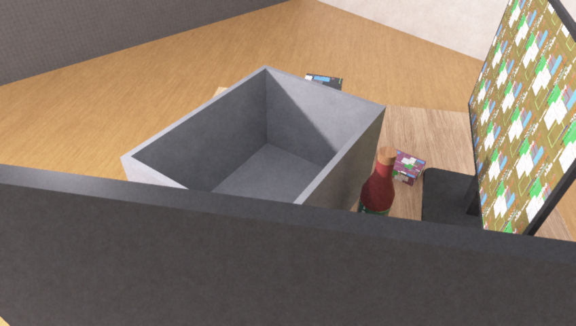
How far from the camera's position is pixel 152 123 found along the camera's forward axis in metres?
2.227

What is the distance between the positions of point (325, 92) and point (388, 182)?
0.255 metres

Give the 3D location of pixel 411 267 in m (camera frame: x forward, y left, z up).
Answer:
(0.275, -0.090, -0.076)

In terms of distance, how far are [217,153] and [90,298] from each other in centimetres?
45.8

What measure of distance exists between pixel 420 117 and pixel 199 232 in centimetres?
95.6

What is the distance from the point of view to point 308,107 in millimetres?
849

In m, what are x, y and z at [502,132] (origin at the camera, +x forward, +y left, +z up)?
(0.660, -0.378, 0.054)

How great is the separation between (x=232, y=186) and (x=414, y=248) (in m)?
0.651

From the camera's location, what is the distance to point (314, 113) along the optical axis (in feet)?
2.783

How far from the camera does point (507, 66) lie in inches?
27.99

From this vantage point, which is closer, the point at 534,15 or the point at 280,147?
the point at 534,15

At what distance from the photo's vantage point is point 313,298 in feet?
1.070

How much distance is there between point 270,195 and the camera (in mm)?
856

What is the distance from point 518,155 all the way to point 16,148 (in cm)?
233.9

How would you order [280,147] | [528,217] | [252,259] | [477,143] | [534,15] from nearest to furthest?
[252,259] < [528,217] < [534,15] < [477,143] < [280,147]

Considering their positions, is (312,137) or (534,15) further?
(312,137)

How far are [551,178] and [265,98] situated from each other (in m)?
0.612

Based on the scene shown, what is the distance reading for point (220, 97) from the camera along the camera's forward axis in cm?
75.8

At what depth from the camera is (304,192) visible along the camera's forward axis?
0.564 m

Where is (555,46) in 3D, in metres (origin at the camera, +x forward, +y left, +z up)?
(0.520, -0.372, 0.162)

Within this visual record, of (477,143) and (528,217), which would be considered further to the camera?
(477,143)

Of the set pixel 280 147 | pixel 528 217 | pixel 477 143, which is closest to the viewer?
pixel 528 217

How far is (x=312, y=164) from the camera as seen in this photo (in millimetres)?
937
